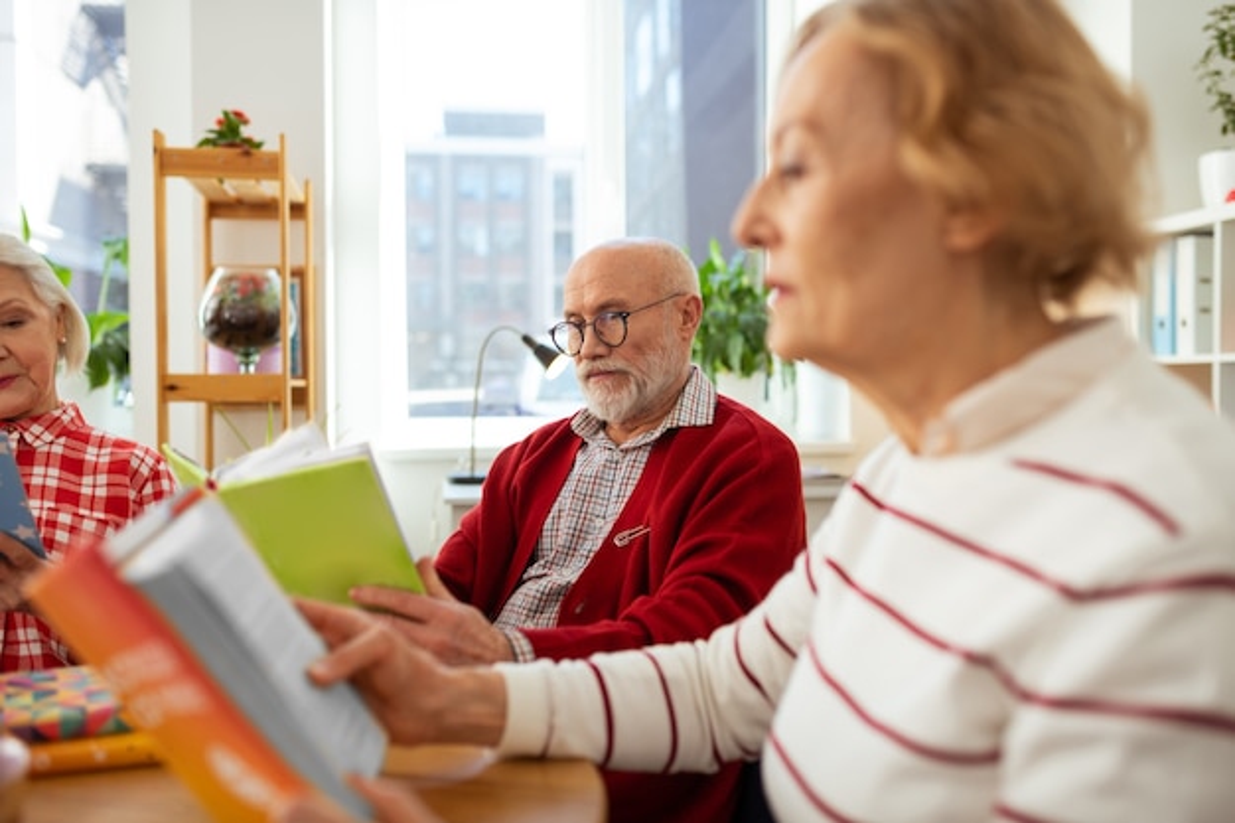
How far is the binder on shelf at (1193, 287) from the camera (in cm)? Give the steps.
Opposite edges: (1193, 234), (1193, 354)
Actual span ≈ 31.0 cm
Span in pixels = 354 - 234 = 120 px
Focal length ≈ 1050 px
Distance from the camera = focal length * actual span / span in pixels = 1050 * 31.0 / 120 = 271.2 cm
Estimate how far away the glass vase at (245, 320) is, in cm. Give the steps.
Opposite edges: (243, 267), (243, 374)
Actual span ≈ 28.8 cm
Span in pixels = 374 - 267 = 107 px
Distance from the camera = focal length * actual span / span in pixels = 1050 * 28.8 / 107 = 282.6 cm
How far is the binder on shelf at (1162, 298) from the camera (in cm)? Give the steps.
Opposite edges: (1163, 242), (1162, 355)
Actual span ≈ 30.2 cm
Span in pixels = sqrt((1163 - 1162)^2 + (355 - 242)^2) = 113 px
Distance from the camera = focal length * actual span / span in pixels = 1050 * 30.2 / 113 = 280.6 cm
